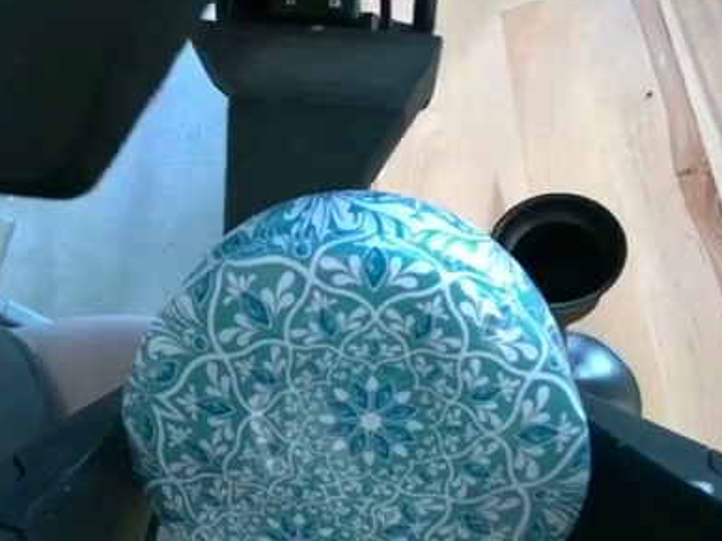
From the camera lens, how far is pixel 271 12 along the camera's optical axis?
14.2cm

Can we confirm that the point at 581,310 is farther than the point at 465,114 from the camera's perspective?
No

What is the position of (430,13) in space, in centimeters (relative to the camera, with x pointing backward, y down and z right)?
(-16.2, -6.7, 1.7)

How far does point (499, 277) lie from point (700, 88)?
0.334m

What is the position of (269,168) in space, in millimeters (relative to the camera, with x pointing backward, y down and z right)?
(-123, -21, -19)

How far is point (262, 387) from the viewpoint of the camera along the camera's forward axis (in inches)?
3.01

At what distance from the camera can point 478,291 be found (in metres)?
0.075

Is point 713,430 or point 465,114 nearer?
point 713,430

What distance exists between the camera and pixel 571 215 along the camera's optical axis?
0.532ft

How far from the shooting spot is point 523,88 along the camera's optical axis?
0.385 metres

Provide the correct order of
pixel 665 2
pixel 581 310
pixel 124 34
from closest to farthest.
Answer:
pixel 124 34 < pixel 581 310 < pixel 665 2

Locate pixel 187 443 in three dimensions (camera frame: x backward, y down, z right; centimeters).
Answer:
(-8.0, 2.4, -2.4)

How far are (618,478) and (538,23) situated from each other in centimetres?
37.8

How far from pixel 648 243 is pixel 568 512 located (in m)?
0.275

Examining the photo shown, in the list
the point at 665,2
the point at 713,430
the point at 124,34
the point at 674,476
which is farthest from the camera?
the point at 665,2

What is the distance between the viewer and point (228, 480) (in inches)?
3.19

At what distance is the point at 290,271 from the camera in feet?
0.239

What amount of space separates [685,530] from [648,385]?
25.1 cm

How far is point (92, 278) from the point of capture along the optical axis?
5.085ft

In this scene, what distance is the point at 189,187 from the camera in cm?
156.7

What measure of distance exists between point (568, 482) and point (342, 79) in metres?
0.091

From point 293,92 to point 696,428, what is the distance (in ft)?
0.825
